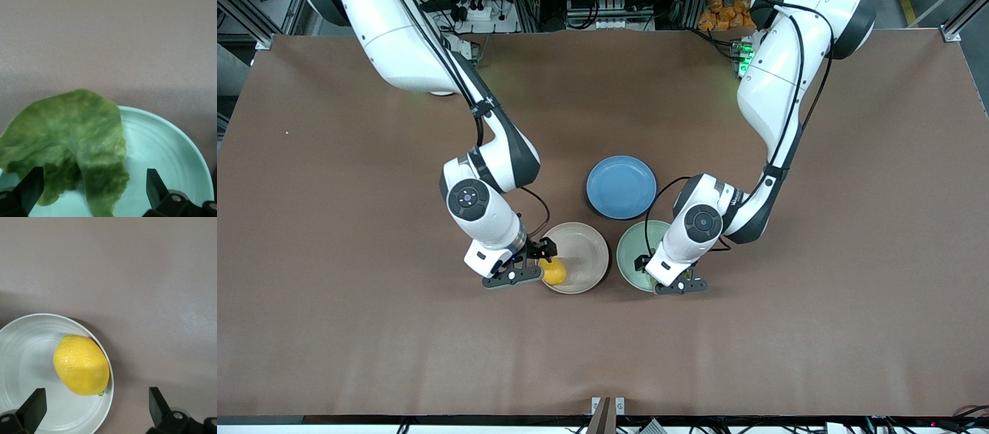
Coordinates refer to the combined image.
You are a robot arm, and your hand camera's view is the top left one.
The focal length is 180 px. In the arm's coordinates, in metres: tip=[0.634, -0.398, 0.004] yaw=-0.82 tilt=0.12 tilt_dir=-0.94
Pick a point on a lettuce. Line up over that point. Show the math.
Lettuce: at (69, 145)
Where the gripper would land: (95, 176)
Error right in the picture ≈ -0.021 m
Error up in the picture ≈ 0.036 m
Picture right, in the arm's axes = (cos(yaw), sin(yaw)) = (cos(-0.82), sin(-0.82)) = (0.682, -0.731)
Picture up, in the arm's axes = (-sin(yaw), cos(yaw)) = (0.731, 0.682)
Move = error right × picture right + error up × picture up = -0.021 × (0.682, -0.731) + 0.036 × (0.731, 0.682) = (0.012, 0.040) m
Goal = tip + move = (0.634, -0.398) + (0.012, 0.040) = (0.646, -0.358) m
Distance to move = √(0.012² + 0.040²) = 0.042 m
Lined up to begin with (within 0.02 m)? 0.042 ≥ 0.02, so no
